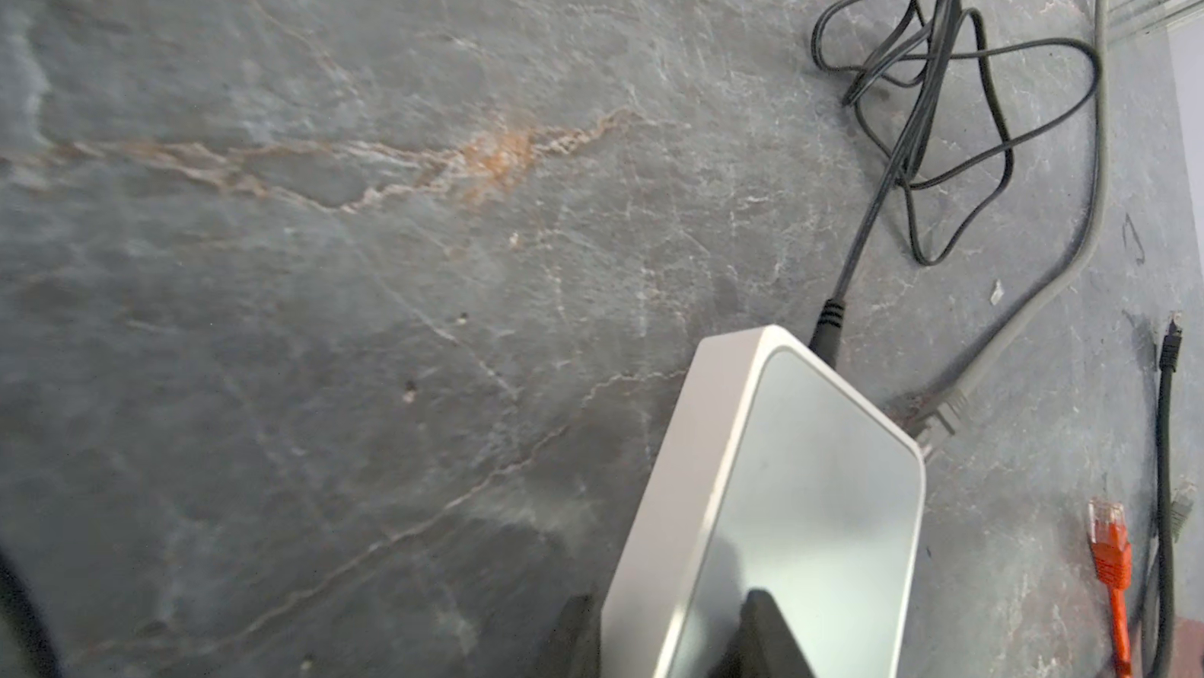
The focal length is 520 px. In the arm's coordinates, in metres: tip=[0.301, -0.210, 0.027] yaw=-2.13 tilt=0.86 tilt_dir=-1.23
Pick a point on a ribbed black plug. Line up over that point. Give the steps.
Ribbed black plug: pixel (833, 314)
Spot straight below the gripper: (653, 631)
Error right in the picture ≈ 0.071 m
Error up in the picture ≈ 0.064 m
Picture right, in the arm's axes = (cos(yaw), sin(yaw)) = (cos(-2.13), sin(-2.13)) = (-0.531, -0.848)
Picture up, in the arm's axes = (-sin(yaw), cos(yaw)) = (0.848, -0.531)
Move = error right * picture right + error up * picture up = 0.071 * (-0.531, -0.848) + 0.064 * (0.848, -0.531) = (0.017, -0.094) m
Target = tip + move = (0.301, -0.210) + (0.017, -0.094) = (0.318, -0.304) m
Distance to move = sqrt(0.017^2 + (-0.094)^2) = 0.096 m
Lined up to begin with (within 0.02 m)? 0.096 >= 0.02, so no
